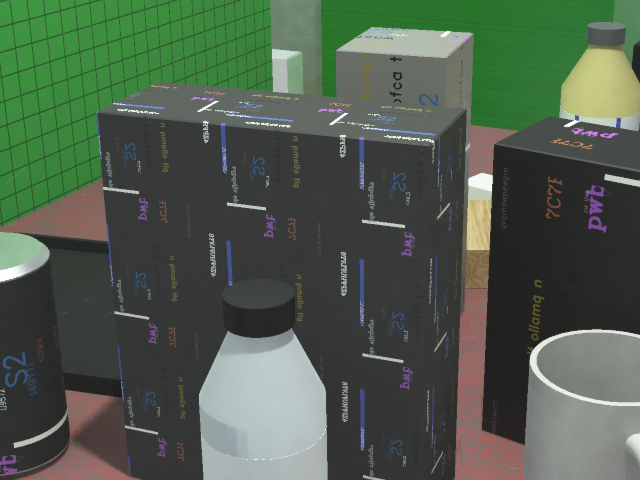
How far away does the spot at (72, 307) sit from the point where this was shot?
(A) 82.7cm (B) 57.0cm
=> A
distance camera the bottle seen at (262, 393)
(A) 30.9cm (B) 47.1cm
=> B
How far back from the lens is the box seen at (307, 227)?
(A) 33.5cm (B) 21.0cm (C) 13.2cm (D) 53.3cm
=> D
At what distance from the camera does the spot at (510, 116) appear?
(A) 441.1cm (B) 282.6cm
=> B
